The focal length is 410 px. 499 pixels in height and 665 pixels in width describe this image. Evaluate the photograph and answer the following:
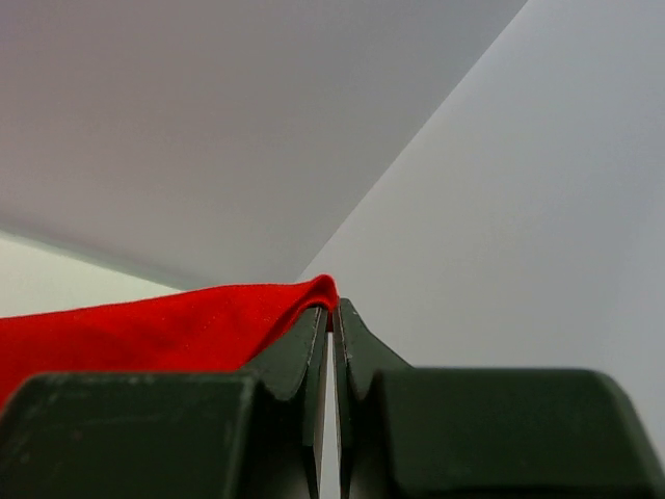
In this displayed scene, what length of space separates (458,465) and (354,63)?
2.103ft

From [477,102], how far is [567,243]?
27.7cm

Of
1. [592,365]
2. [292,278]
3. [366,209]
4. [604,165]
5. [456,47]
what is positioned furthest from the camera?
[292,278]

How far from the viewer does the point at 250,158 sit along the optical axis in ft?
2.24

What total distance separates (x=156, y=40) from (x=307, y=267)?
495 mm

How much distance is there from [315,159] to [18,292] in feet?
1.67

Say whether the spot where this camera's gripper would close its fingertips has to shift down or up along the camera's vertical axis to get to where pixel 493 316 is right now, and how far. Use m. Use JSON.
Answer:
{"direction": "down", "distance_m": 0.058}

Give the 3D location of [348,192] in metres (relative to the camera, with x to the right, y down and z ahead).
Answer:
(0.036, -0.101, 0.757)

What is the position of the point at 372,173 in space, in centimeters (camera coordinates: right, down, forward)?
(7.8, -13.4, 73.5)

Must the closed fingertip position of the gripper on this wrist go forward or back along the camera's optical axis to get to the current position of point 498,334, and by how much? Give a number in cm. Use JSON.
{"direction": "forward", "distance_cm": 30.8}

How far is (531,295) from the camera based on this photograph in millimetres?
442

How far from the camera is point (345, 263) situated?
753mm

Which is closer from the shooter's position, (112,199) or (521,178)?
(521,178)

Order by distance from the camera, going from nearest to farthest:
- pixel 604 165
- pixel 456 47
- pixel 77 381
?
pixel 77 381 → pixel 604 165 → pixel 456 47

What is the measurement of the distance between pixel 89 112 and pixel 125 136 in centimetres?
5.5

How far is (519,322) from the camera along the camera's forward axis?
1.449ft

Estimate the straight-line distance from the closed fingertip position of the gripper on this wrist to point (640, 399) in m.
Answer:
0.33

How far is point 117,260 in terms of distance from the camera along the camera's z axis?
0.76 metres

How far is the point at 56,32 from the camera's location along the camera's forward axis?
0.52 meters

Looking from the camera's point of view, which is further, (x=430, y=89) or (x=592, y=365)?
(x=430, y=89)

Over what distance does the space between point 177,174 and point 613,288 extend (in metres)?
0.62

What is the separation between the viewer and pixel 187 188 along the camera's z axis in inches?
27.75

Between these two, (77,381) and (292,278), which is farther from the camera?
(292,278)

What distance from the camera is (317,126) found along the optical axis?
0.66 metres

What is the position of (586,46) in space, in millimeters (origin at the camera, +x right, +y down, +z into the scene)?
(309, -241, 485)

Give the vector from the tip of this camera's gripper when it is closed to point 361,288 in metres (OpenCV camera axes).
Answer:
(0.054, 0.047, 0.540)

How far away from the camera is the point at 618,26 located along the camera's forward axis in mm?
459
